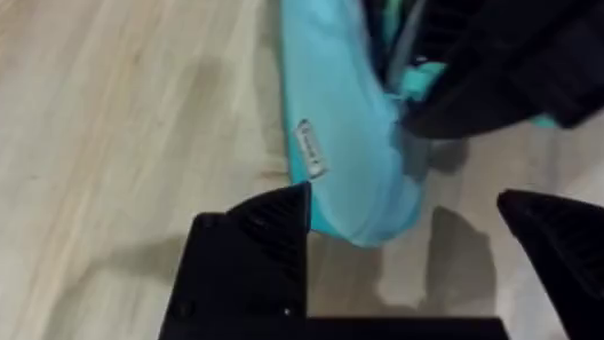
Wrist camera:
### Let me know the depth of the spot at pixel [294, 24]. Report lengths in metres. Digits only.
0.264

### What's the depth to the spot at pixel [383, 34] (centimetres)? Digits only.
20.3

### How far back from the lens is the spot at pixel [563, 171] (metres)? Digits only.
0.294

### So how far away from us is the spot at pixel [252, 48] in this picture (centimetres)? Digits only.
29.6

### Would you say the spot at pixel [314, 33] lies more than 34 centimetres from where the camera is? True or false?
False

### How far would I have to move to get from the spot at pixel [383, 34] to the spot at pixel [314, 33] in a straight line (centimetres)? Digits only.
5.4

